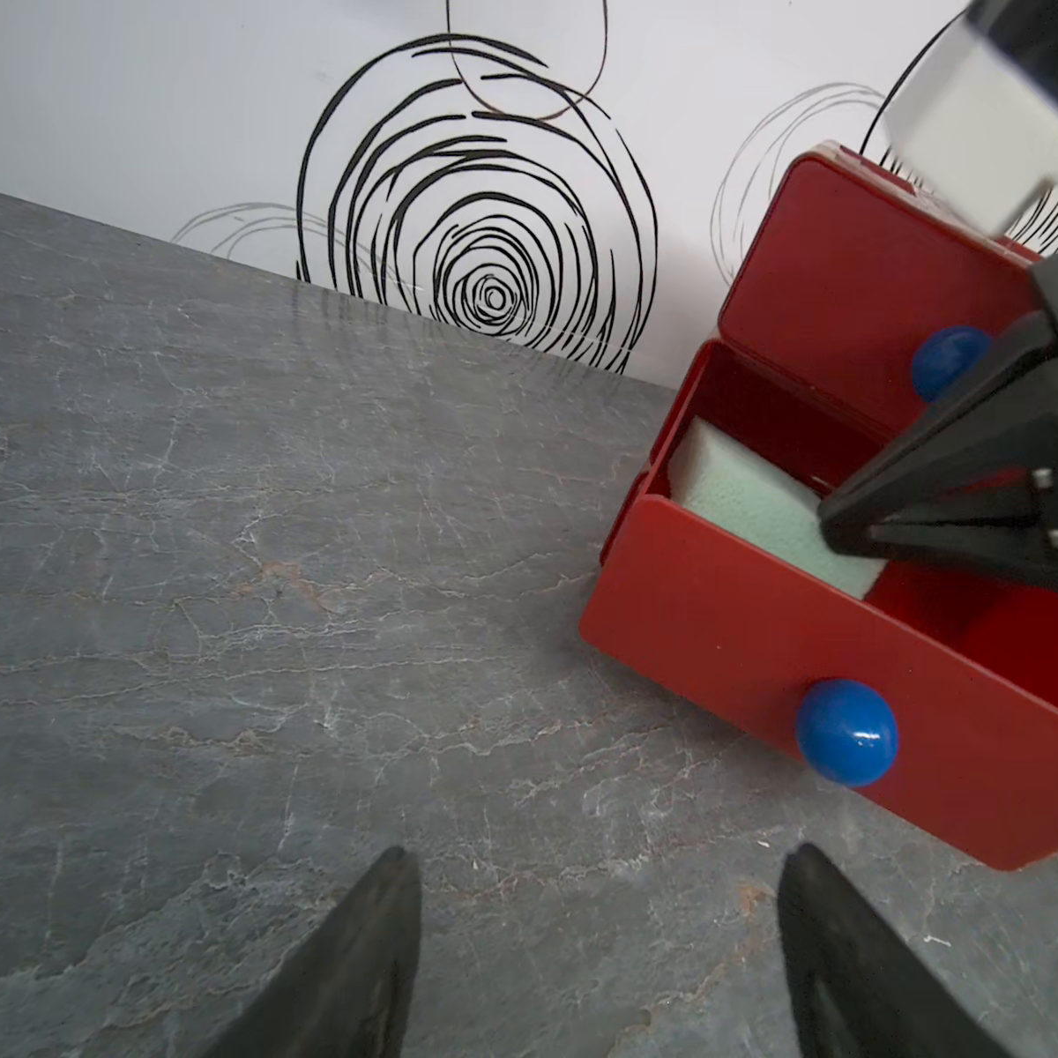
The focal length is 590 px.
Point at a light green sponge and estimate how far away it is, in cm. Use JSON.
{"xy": [728, 487], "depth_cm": 23.8}
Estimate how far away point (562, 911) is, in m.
0.226
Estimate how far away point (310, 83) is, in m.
0.429
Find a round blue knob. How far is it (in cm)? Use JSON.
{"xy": [845, 721], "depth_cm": 18.1}
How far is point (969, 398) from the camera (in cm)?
16.9
